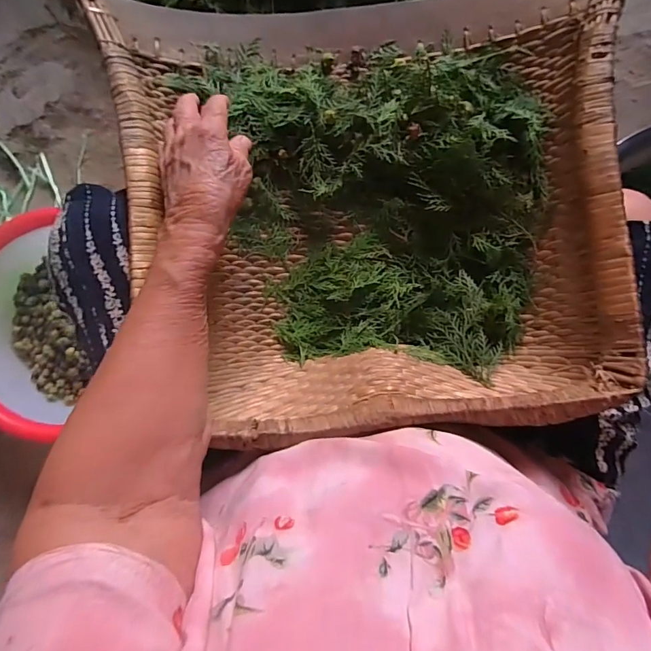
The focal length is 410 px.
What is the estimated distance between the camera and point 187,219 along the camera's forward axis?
297mm

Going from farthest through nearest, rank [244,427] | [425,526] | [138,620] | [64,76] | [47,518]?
[64,76] → [244,427] → [425,526] → [47,518] → [138,620]

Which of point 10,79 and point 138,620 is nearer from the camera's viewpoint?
point 138,620

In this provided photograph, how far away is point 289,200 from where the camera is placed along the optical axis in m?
0.428

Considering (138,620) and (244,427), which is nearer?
(138,620)

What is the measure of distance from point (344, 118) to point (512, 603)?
39.9 cm

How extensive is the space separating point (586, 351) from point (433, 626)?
239mm

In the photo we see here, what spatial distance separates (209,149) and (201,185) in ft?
0.112

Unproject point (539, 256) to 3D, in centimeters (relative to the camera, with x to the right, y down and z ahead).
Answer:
(20.4, -6.8, 38.4)

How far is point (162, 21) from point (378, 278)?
340 mm

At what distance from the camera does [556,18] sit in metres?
0.358

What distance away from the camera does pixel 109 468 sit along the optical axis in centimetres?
24.3

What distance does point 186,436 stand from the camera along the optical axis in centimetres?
27.7

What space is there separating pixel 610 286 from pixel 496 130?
0.171m

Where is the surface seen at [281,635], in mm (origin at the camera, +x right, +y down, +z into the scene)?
(-19, 137, 204)

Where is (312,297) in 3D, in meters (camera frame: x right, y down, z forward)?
(-0.012, -0.032, 0.434)

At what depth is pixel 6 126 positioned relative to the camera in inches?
30.20

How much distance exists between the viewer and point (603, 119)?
32.0 cm

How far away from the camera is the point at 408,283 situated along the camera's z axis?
1.406 ft

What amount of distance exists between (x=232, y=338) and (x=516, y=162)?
32.6 cm

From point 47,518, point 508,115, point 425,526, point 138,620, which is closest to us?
point 138,620

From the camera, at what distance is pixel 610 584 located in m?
0.246

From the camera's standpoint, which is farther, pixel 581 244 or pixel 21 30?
pixel 21 30
